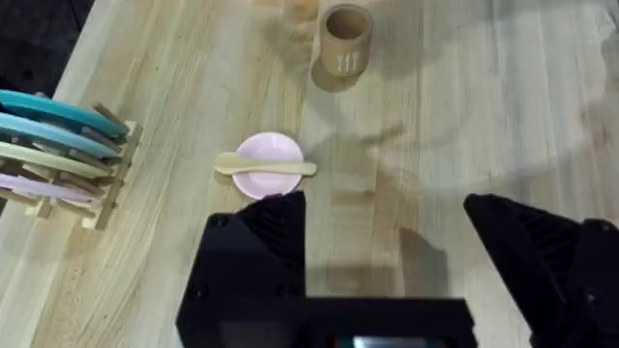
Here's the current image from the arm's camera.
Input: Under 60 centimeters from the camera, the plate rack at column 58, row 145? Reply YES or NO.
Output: YES
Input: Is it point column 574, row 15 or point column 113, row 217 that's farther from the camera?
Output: point column 574, row 15
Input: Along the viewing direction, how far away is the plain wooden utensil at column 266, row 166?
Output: 38 centimeters
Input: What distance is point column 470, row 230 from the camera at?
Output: 36 centimeters
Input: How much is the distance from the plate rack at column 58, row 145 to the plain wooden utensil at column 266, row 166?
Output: 19 centimeters
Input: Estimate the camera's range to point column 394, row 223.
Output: 37 centimeters
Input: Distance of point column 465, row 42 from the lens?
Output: 44 centimeters
